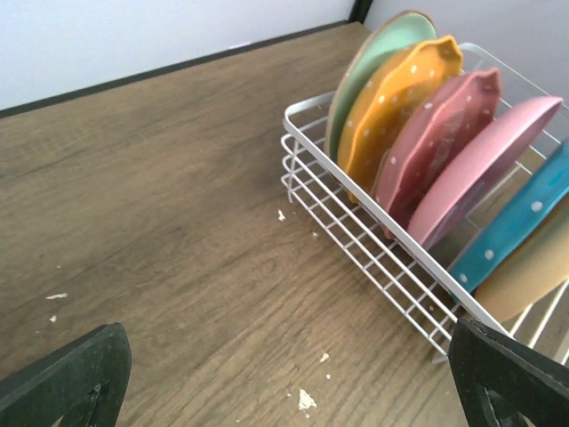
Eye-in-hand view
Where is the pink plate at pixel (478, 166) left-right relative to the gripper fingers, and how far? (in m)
right by 0.149 m

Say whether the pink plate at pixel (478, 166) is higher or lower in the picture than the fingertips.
higher

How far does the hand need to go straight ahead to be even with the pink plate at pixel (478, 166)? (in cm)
around 19.1 cm

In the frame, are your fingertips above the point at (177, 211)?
no

